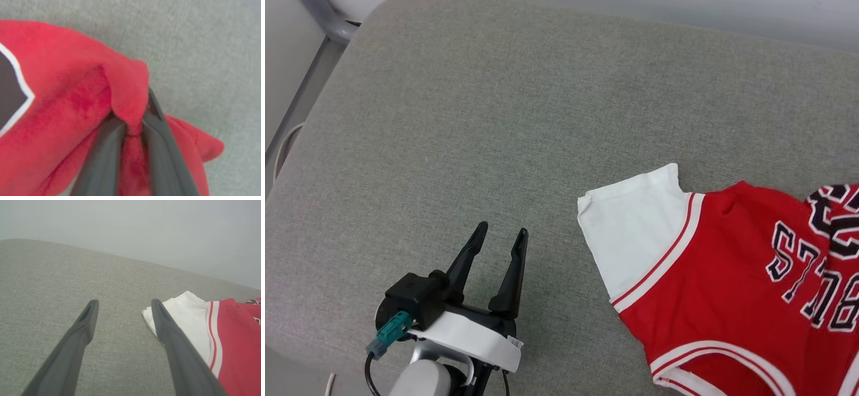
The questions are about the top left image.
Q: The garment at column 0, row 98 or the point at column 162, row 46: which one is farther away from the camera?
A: the point at column 162, row 46
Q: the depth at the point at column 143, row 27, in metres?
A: 0.129 m
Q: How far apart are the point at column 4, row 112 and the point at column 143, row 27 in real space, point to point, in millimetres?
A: 100 mm
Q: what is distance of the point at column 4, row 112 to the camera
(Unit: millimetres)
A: 101 mm
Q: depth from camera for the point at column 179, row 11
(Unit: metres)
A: 0.136 m
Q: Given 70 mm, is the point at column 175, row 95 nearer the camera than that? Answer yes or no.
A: no
